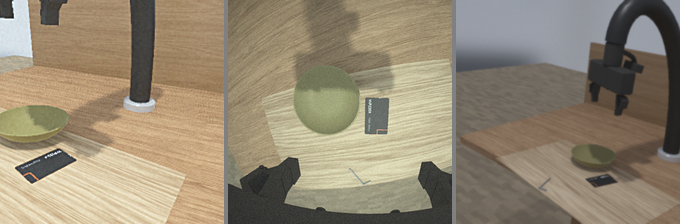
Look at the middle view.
The distance between the lens and the spot at (261, 50) is 0.343 m.
The depth of the bowl at (326, 100) is 0.333 m.
In the real scene, the card at (376, 116) and the spot at (430, 38) are separated by 0.229 m, point to point.
In camera coordinates, the card at (376, 116) has a depth of 0.323 m.
The camera is separated from the spot at (254, 29) by 0.335 m.
The photo places the hex key at (358, 178) at a depth of 0.361 m.
The Euclidean distance from the hex key at (358, 178) to the bowl at (326, 100) measures 0.221 m.
